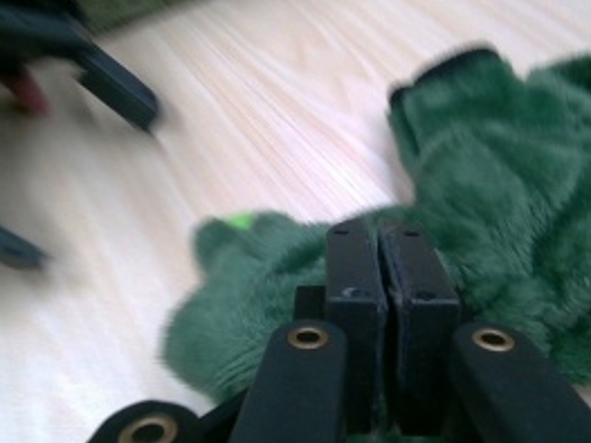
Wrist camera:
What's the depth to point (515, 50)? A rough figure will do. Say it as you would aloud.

Twenty-five centimetres.

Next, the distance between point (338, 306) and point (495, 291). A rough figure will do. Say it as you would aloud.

Eight centimetres.

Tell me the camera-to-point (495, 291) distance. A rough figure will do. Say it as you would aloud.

Fourteen centimetres.

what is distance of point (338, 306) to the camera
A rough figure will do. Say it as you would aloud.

Eight centimetres.

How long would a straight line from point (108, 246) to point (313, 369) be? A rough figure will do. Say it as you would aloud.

Seventeen centimetres.

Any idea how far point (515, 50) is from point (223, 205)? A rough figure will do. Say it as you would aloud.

Seventeen centimetres.

